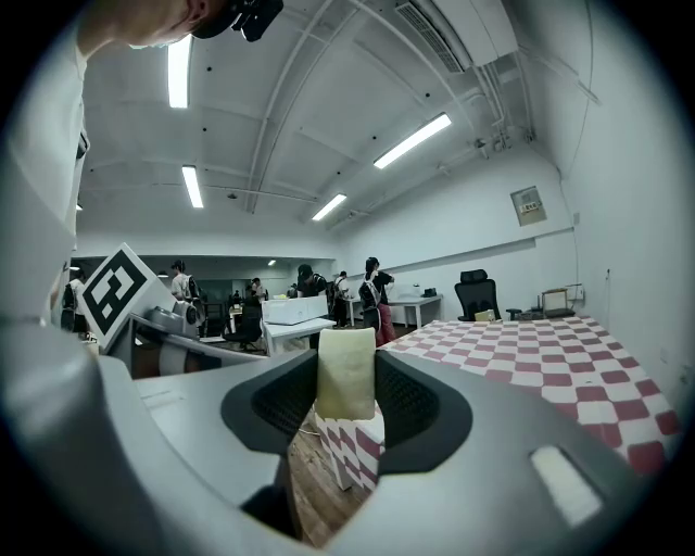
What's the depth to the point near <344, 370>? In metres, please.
0.09 meters
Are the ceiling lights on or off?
On
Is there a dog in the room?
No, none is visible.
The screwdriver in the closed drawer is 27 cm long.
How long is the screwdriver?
The screwdriver is 27 cm long.
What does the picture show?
A wide-angle view of a gripper holding a pale yellow block beside a checkered table, with several people and desks in a large white room behind.
